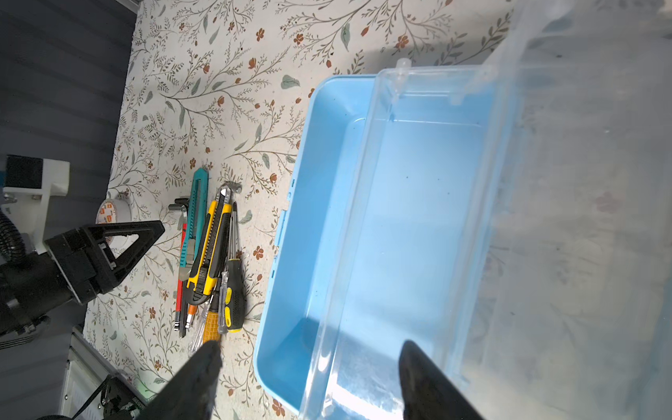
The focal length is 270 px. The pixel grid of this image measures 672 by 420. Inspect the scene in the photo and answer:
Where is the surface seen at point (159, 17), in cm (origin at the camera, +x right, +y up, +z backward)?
(-36.0, 36.9, -50.0)

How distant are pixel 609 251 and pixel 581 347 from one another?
2.60 inches

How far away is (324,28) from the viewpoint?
12.80 inches

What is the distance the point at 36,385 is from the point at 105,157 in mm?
484

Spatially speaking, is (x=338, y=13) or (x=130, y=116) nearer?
(x=338, y=13)

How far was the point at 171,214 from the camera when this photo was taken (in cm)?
42.9

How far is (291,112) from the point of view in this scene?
336 millimetres

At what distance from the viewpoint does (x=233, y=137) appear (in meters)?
0.379

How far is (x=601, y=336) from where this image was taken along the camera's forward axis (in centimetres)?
20.4

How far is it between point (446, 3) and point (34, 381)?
950 millimetres

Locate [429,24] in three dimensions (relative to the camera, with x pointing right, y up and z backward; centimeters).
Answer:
(9.2, 17.3, -27.2)

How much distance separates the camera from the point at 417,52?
275 millimetres

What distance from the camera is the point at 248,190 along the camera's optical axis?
358 millimetres

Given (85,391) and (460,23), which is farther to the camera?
(85,391)

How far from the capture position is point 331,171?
26.3cm

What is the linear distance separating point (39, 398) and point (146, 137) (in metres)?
0.587

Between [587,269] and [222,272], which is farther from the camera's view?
[222,272]
